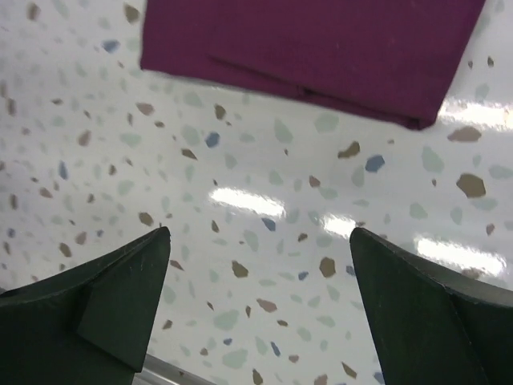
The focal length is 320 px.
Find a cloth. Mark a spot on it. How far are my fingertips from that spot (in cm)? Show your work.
Where the fingertips would meet: at (259, 235), depth ≈ 14.9 cm
Cloth: at (377, 59), depth ≈ 21.7 cm
Forward = object depth - fingertip depth = 21.7 - 14.9 = 6.8 cm
Right of the fingertips ≈ 8.1 cm
Down from the fingertips ≈ -11.4 cm
Total distance = √(forward² + right² + down²) = √(6.8² + 8.1² + (-11.4)²) = 15.6 cm
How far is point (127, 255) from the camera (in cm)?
10.6
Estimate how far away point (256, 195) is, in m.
0.290
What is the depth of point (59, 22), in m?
0.328
